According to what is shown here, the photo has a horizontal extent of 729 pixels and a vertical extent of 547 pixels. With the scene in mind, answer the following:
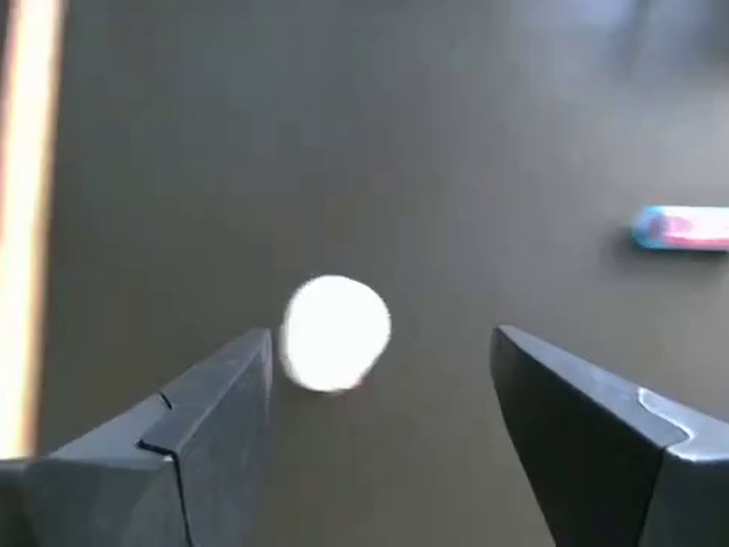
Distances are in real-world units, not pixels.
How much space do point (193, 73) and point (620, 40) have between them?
0.268 meters

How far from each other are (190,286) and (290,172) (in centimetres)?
7.7

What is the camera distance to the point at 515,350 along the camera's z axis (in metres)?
0.094

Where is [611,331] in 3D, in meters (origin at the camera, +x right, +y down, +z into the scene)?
(0.122, 0.029, 0.248)

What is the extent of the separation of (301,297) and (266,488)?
0.288 feet

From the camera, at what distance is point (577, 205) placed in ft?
0.892

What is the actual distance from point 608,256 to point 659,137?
0.092m

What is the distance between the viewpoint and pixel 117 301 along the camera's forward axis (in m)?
0.217

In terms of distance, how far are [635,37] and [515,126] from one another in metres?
0.121

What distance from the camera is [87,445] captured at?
0.059m

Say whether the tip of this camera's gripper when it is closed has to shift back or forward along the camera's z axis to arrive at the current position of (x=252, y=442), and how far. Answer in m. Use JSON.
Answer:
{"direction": "back", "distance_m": 0.020}

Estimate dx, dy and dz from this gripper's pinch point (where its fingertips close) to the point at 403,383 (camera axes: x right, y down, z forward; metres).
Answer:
(0.011, 0.032, 0.114)

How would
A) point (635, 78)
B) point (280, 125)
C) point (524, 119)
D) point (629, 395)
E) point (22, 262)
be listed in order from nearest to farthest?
point (629, 395)
point (22, 262)
point (280, 125)
point (524, 119)
point (635, 78)

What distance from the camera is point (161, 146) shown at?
24.8 centimetres

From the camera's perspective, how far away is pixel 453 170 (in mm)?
268

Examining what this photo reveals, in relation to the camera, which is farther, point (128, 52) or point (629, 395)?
point (128, 52)

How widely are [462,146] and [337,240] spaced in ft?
0.299

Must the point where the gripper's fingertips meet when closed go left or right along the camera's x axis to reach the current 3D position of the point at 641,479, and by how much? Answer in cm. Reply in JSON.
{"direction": "right", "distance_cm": 2.8}

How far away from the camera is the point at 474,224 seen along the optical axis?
258mm

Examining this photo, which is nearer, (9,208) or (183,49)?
(9,208)

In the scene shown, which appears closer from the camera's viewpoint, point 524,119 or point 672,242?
point 672,242

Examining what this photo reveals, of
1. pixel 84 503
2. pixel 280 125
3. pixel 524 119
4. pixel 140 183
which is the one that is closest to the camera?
pixel 84 503

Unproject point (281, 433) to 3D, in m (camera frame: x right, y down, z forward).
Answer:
(-0.035, 0.068, 0.209)

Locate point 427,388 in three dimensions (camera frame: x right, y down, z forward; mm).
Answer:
(28, 52, 225)

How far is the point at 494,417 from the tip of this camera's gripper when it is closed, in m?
0.135

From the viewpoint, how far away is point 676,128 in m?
0.302

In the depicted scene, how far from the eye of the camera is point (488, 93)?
0.951 feet
